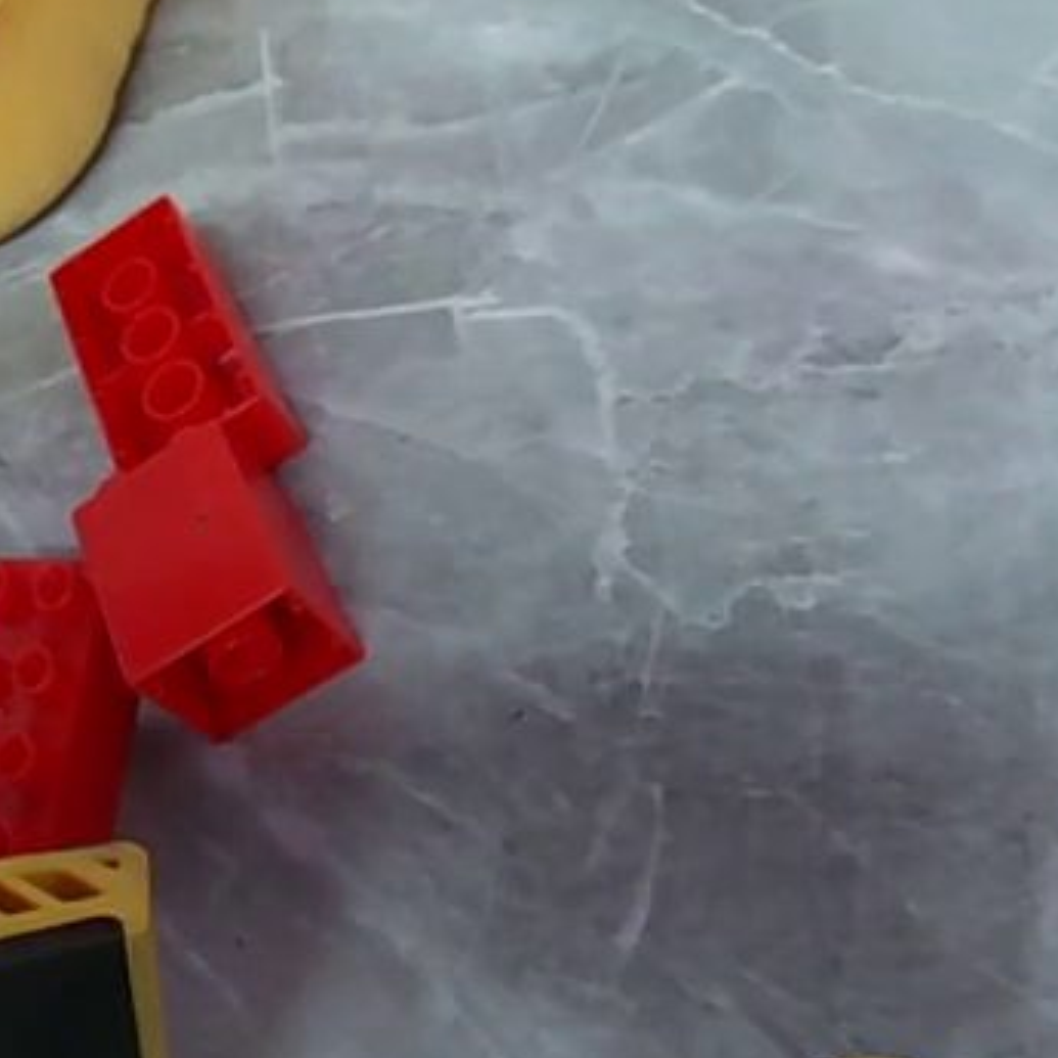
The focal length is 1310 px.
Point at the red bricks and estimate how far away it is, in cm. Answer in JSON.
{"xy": [216, 584], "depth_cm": 20.6}
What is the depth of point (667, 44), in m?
0.262
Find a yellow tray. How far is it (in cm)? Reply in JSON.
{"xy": [1, 16], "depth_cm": 26.8}
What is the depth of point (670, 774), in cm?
19.4
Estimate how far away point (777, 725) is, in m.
0.191
